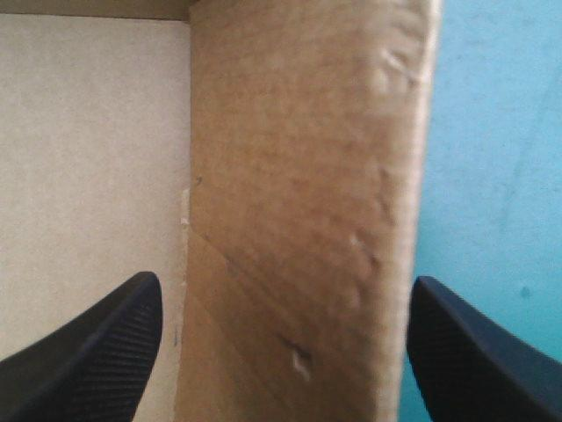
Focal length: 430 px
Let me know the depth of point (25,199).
approximately 18.0 centimetres
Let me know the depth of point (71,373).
approximately 7.3 centimetres
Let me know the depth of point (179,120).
approximately 17.1 centimetres
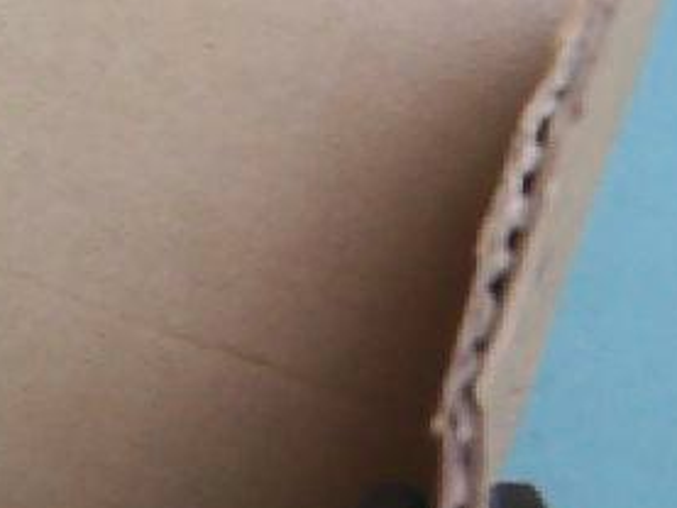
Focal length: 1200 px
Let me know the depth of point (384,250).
approximately 19.4 centimetres
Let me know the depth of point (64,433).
approximately 18.0 centimetres
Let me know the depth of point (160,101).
approximately 19.1 centimetres
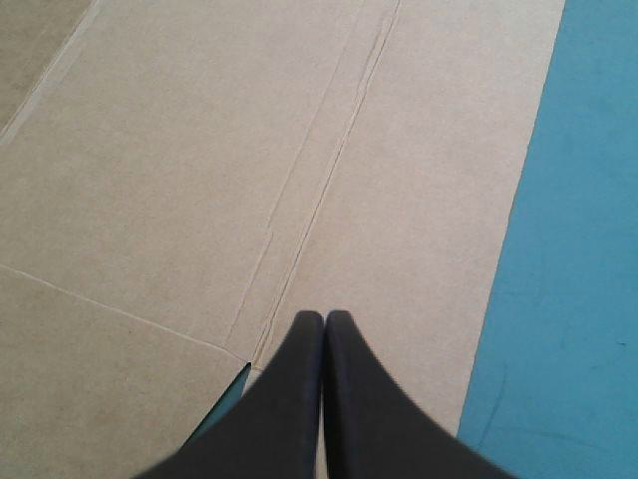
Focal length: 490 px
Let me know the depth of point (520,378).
approximately 23.2 centimetres
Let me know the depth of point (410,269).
approximately 25.2 centimetres
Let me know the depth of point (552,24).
approximately 30.7 centimetres
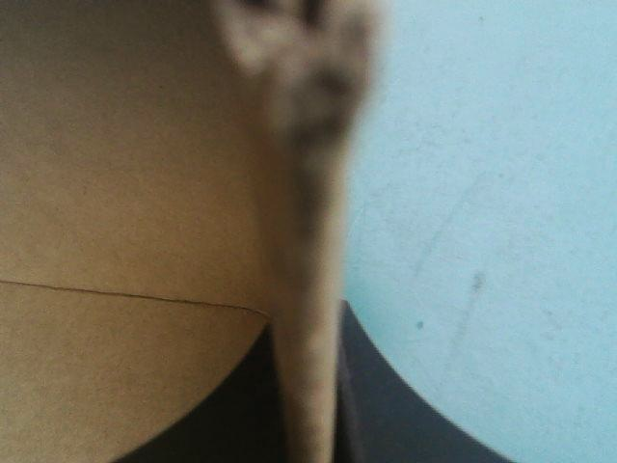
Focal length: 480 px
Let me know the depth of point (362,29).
approximately 26.3 centimetres
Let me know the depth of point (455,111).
approximately 25.8 centimetres
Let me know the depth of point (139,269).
approximately 19.4 centimetres
